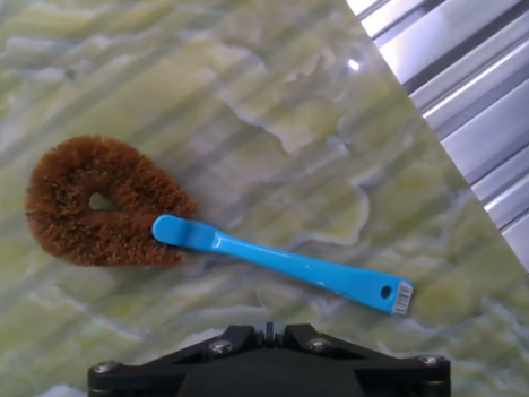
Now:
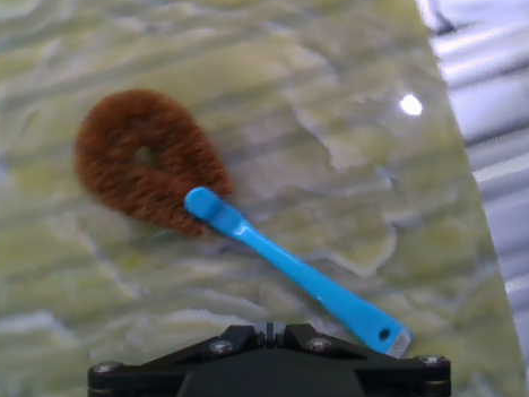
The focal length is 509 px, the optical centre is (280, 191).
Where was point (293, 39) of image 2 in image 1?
[211, 39]
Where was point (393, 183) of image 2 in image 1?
[349, 148]
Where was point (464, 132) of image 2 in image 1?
[400, 78]
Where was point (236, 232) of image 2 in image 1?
[214, 245]
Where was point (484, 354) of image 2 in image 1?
[486, 280]
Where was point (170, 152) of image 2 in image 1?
[122, 190]
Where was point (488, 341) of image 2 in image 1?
[486, 266]
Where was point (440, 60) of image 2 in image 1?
[358, 16]
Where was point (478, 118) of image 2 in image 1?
[413, 57]
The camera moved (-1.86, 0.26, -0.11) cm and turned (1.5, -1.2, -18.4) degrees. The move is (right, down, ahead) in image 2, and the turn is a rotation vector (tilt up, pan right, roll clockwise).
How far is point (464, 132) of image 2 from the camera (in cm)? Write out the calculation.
In image 1: (400, 78)
Lens distortion: small
Without the rotation = (400, 78) rotated by (-1.5, 1.2, 18.4) degrees = (438, 136)
Parallax in x = 438 - 464 = -26 px
Pixels from centre = 438 - 280 = 158 px
Depth = (focal length * move right - pixels from centre * move ahead) / parallax = (509 * (-1.86) - 158 * (-0.11)) / (-26) = (-946.74 - (-17.38)) / (-26) = -929.36 / (-26) = 35.7 cm
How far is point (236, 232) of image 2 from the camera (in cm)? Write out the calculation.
In image 1: (214, 245)
Lens distortion: small
Without the rotation = (214, 245) rotated by (-1.5, 1.2, 18.4) degrees = (209, 236)
Parallax in x = 209 - 236 = -27 px
Pixels from centre = 209 - 280 = -71 px
Depth = (focal length * move right - pixels from centre * move ahead) / parallax = (509 * (-1.86) - (-71) * (-0.11)) / (-27) = (-946.74 - 7.81) / (-27) = -954.55 / (-27) = 35.4 cm
